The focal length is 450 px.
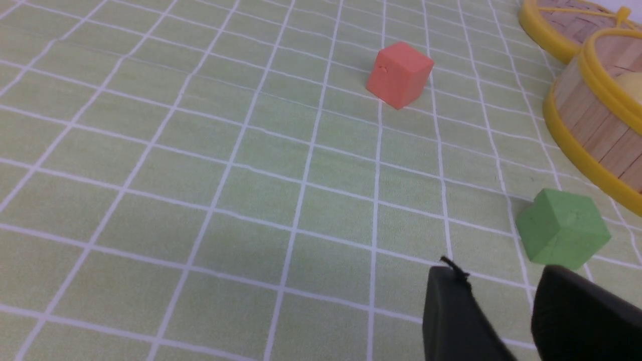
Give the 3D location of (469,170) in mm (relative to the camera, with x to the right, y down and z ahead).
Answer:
(108, -11, 337)

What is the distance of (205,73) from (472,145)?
0.701 ft

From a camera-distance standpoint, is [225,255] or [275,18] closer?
[225,255]

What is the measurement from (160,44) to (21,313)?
0.227 meters

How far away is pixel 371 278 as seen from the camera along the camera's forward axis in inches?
9.78

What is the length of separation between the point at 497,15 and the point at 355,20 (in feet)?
0.729

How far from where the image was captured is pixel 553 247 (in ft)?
0.904

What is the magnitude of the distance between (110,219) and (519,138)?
319mm

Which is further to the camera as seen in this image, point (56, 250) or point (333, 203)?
point (333, 203)

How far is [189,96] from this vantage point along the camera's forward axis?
0.317 metres

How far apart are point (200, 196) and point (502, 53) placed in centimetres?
38.9

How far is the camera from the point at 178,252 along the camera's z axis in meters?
0.230

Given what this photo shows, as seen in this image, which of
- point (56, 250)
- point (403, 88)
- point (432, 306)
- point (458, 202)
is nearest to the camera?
point (432, 306)

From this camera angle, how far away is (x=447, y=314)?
9.2 cm

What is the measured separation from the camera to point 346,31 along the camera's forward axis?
442 mm

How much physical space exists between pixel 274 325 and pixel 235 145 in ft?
0.413

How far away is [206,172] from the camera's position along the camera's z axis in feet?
0.893

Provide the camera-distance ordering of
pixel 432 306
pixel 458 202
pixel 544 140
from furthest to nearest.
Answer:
pixel 544 140 → pixel 458 202 → pixel 432 306

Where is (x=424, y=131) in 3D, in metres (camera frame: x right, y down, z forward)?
(0.080, -0.043, 0.358)

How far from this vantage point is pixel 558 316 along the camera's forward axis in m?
0.102

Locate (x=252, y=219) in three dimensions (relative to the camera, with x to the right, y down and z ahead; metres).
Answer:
(-0.040, 0.019, 0.256)

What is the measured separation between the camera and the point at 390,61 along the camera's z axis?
353 mm

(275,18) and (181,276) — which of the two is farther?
(275,18)
